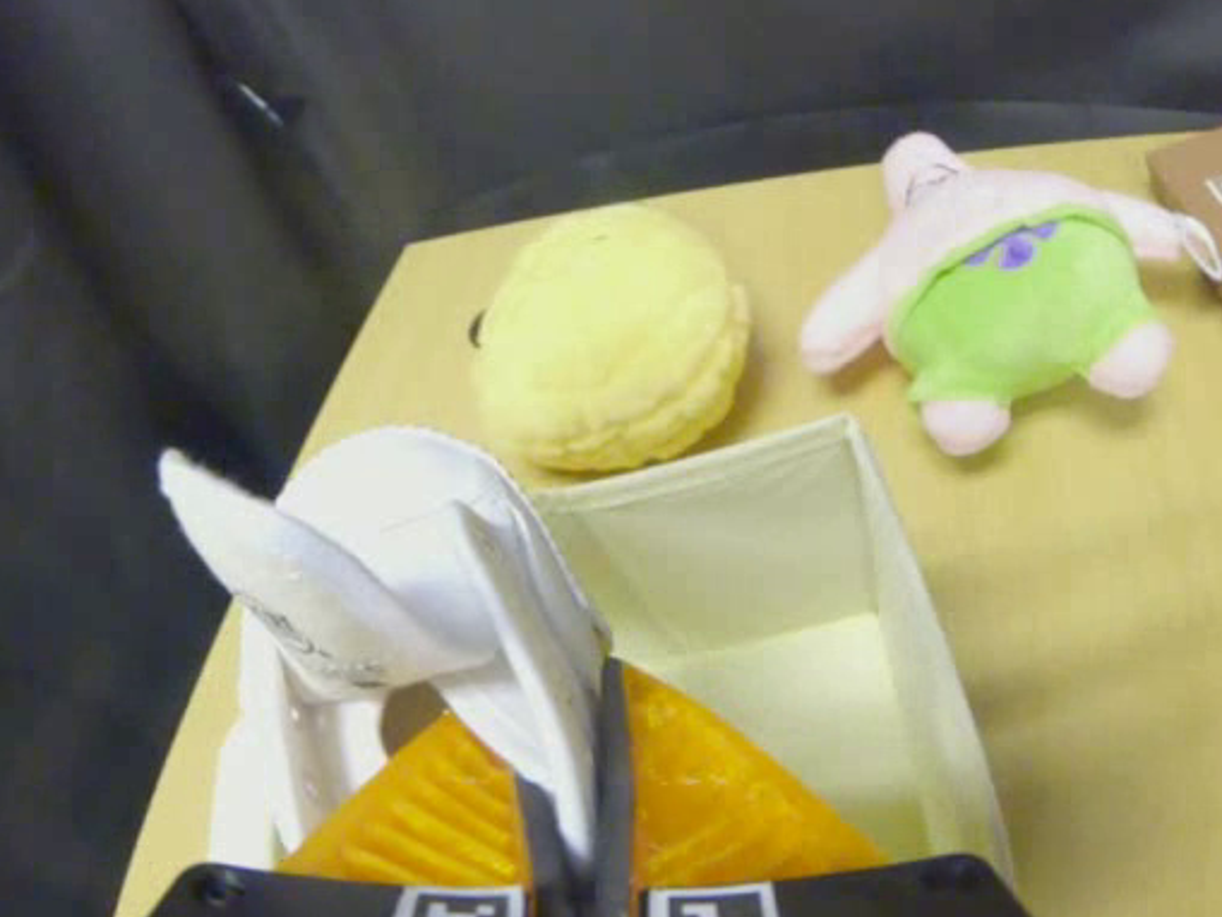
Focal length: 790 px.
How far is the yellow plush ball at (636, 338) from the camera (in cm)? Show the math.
Actual span: about 14.9 cm
Opposite edges: (478, 338), (747, 338)
Span in the image = 747 - 478 = 269 px
Depth = focal length * actual span / span in the image = 790 * 14.9 / 269 = 43.8 cm
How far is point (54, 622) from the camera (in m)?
0.523
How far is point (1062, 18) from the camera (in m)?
0.563
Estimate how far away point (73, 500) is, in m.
0.571
